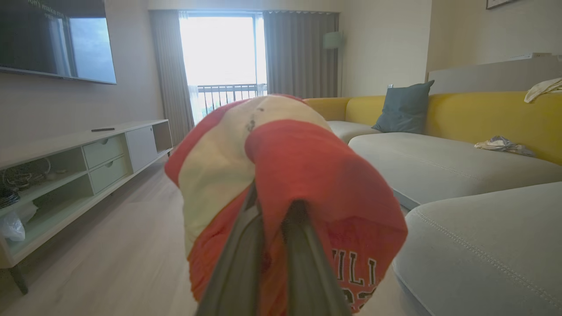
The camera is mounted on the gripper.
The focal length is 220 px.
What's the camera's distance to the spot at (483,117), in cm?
126.6 cm
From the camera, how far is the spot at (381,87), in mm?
2657 mm
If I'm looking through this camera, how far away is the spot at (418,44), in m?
2.071 m
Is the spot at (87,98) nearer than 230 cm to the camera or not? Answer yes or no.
Yes
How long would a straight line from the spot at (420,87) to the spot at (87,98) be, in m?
2.584 m
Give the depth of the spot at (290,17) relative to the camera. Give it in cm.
331.7 cm
